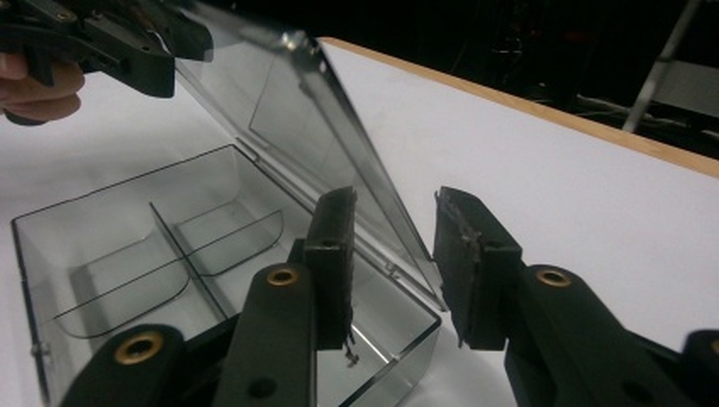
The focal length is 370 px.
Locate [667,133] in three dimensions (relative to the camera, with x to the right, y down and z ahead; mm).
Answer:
(1366, -310, 1619)

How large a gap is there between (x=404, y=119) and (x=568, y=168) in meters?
0.159

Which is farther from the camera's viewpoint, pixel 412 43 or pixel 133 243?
pixel 412 43

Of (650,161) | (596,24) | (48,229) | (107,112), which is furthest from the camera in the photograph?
(596,24)

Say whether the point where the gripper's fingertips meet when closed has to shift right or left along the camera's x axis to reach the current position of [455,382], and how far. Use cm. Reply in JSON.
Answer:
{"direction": "right", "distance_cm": 3.6}

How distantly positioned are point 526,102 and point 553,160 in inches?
6.25

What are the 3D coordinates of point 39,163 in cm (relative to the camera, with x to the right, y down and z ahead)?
(-27.0, -3.3, 31.0)

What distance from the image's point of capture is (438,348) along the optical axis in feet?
0.595

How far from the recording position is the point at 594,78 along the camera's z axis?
5.840 feet

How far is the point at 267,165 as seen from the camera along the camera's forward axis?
8.87 inches

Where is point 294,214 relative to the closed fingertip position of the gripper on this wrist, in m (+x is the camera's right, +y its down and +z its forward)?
(-0.045, 0.000, 0.096)

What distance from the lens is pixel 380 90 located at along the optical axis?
44.4 centimetres

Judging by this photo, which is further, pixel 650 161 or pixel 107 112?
pixel 107 112

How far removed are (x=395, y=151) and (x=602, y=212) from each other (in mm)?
167

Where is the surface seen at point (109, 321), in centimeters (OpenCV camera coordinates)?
(-12.4, 5.9, 18.2)

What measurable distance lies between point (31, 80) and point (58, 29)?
0.272 ft

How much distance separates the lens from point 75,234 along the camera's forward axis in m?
0.207

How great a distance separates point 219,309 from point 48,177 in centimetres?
21.8

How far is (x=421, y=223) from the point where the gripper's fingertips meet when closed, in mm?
147

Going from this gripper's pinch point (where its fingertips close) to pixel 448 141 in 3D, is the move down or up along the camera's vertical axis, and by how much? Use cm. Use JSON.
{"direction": "up", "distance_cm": 6.4}

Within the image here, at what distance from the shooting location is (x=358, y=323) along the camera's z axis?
0.191 meters

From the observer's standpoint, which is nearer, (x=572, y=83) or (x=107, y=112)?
(x=107, y=112)

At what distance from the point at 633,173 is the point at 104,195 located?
1.273 ft

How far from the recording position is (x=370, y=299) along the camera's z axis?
177mm

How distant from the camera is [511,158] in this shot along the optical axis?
0.324 m

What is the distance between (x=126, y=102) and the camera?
40.9 centimetres

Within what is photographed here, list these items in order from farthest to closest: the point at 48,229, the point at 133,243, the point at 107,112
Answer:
the point at 107,112
the point at 133,243
the point at 48,229
